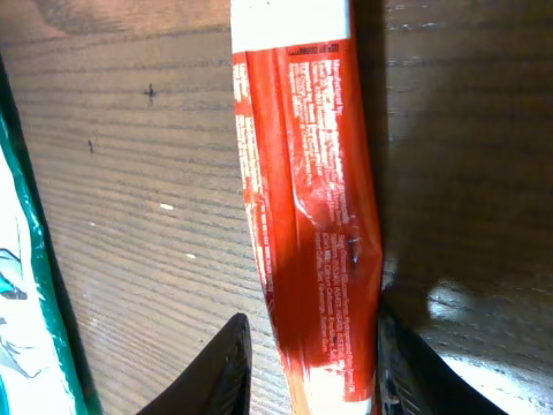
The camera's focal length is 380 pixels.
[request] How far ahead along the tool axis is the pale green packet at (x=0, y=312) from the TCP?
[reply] Roughly 6.4 centimetres.
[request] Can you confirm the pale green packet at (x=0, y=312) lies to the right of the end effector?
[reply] no
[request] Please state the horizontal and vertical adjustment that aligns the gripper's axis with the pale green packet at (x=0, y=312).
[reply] 14.3 centimetres left / 4.7 centimetres down.
